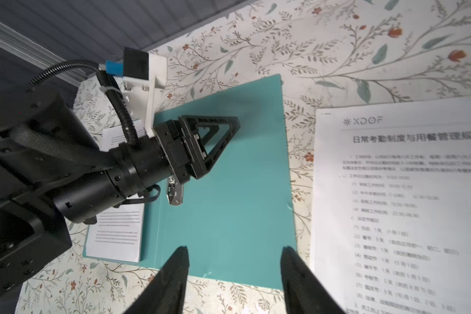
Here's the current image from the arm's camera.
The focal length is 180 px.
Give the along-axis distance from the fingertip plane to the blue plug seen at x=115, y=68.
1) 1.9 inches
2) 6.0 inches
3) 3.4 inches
2) 6.0 inches
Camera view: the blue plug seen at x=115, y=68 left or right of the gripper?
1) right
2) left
2) left
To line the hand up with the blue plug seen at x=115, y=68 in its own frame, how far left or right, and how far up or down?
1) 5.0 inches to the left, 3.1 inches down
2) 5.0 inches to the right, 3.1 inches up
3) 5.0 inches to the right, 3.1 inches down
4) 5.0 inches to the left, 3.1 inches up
4) 5.0 inches to the left, 3.1 inches up
